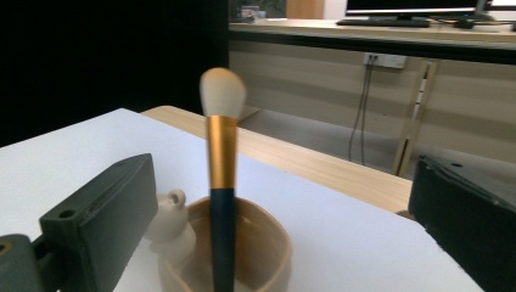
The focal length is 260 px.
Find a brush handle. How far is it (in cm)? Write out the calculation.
Pixel: (223, 203)
Edges: (212, 240), (234, 240)
Size in pixels = 234 - 212 = 22 px
True size: about 1.2 cm
Distance from the camera = focal length * true size / size in pixels = 260 * 1.2 / 22 = 14.2 cm
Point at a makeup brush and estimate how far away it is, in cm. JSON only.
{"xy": [223, 89], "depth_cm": 16.5}
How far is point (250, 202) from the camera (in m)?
0.167
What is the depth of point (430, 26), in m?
1.174
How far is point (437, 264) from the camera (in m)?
0.212
